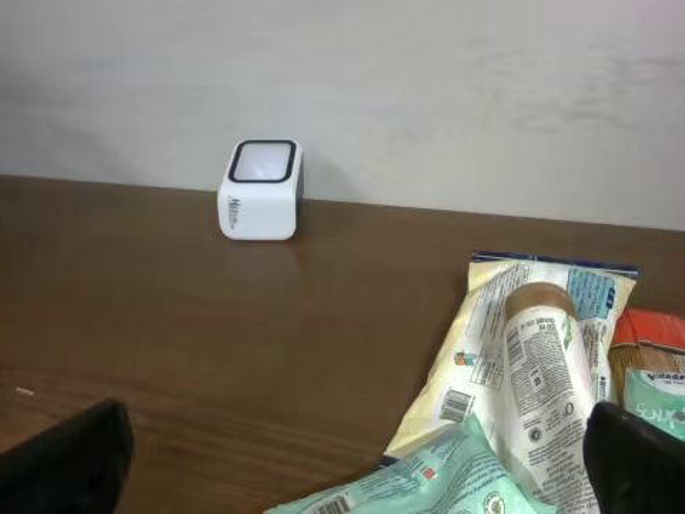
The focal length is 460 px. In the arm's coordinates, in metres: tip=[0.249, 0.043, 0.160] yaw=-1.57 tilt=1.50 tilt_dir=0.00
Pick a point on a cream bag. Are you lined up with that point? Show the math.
Cream bag: at (503, 356)
Where the gripper would land, going straight down: below the picture
Error right in the picture: about 0.093 m
Error up in the picture: about 0.165 m
Picture right, in the arm's axes = (cos(yaw), sin(yaw)) = (cos(-1.57), sin(-1.57)) = (0.001, -1.000)
Picture up, in the arm's axes = (-sin(yaw), cos(yaw)) = (1.000, 0.001)
Move = error right * picture right + error up * picture up = 0.093 * (0.001, -1.000) + 0.165 * (1.000, 0.001) = (0.165, -0.093) m
New position = tip + move = (0.249, 0.043) + (0.165, -0.093) = (0.414, -0.050) m
Distance to move = sqrt(0.165^2 + (-0.093)^2) = 0.189 m
Lined up (within 0.02 m)? 0.189 >= 0.02, so no
